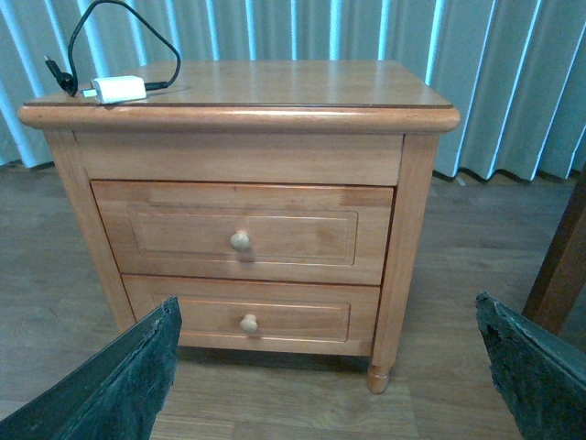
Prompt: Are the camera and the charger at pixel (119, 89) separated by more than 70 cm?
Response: No

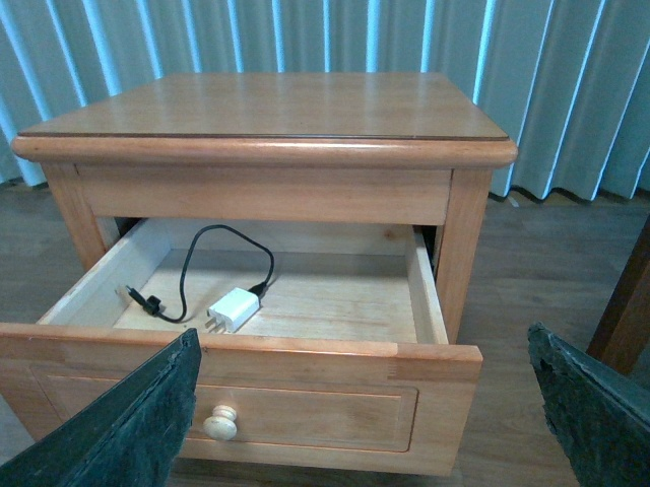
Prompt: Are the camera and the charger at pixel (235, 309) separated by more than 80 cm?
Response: No

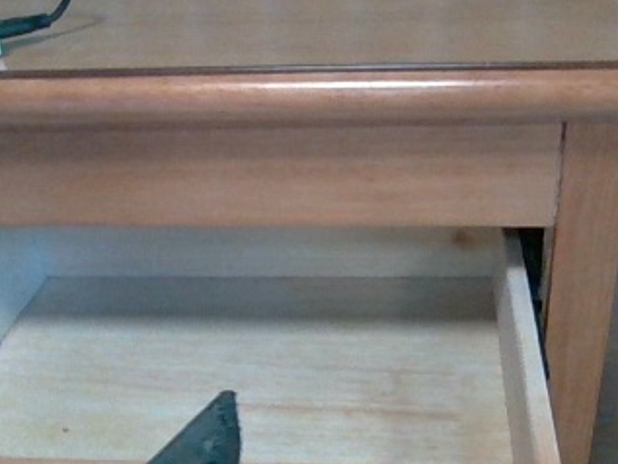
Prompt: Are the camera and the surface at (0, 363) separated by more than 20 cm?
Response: Yes

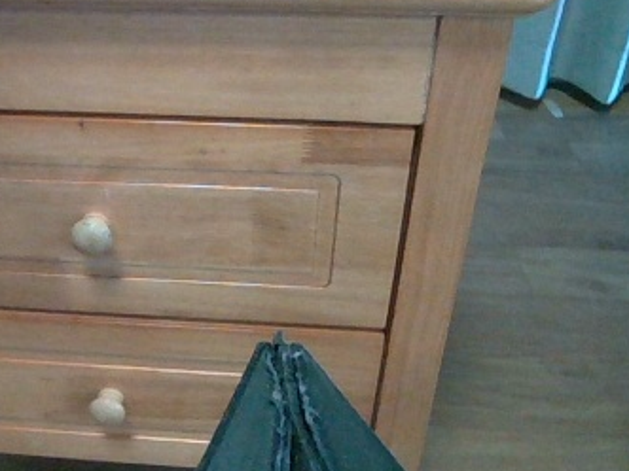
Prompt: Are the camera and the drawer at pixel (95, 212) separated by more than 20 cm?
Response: Yes

